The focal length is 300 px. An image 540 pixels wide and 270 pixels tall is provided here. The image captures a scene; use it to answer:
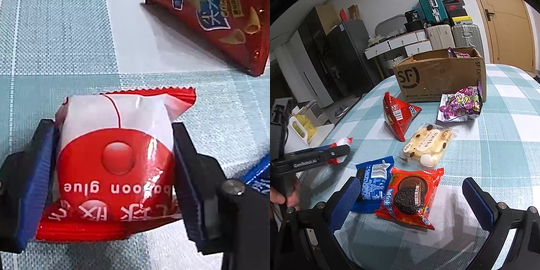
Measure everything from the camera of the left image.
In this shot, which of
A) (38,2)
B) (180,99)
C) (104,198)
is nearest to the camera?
(104,198)

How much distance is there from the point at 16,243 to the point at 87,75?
117 millimetres

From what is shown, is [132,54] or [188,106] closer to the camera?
[188,106]

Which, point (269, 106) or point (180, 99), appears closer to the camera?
point (180, 99)

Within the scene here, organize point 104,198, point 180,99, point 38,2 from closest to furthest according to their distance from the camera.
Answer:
point 104,198 → point 180,99 → point 38,2

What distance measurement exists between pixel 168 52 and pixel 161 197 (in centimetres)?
11.2

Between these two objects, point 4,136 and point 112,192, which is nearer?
point 112,192

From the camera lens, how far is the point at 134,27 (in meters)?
0.191

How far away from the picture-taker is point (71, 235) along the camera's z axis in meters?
0.106

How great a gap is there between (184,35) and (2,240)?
17.4cm

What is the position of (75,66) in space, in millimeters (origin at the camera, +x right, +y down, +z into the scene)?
(-34, -39, 170)

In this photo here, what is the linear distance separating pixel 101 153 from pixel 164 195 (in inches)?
1.08

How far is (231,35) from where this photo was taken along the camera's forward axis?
0.180 metres

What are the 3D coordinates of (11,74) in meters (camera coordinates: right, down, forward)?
(-0.070, -0.032, 0.158)

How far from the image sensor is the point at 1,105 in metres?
0.150

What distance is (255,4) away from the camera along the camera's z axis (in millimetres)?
159

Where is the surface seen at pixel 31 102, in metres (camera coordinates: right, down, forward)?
(-0.055, -0.016, 0.155)

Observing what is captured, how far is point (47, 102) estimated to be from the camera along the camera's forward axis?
0.515 ft

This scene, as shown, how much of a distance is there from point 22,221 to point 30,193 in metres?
0.010

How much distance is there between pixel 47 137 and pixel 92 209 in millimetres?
32

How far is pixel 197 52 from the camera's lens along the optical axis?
19.5cm

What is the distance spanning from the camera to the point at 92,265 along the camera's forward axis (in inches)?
5.20

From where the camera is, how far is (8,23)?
0.169m
